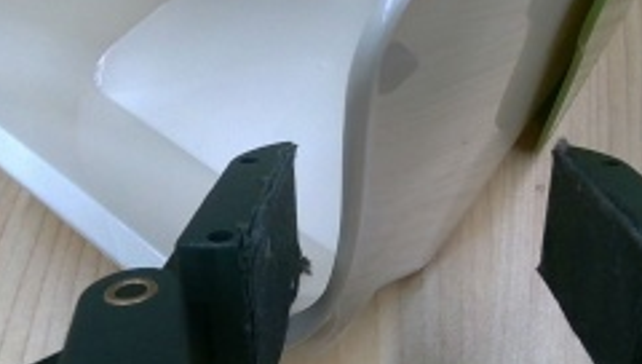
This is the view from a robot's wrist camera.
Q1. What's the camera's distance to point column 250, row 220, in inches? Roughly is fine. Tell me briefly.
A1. Close to 3 inches.

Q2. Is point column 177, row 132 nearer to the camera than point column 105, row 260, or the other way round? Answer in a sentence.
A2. I'd say point column 105, row 260.

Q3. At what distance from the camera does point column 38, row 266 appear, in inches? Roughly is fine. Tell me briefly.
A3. About 7 inches.

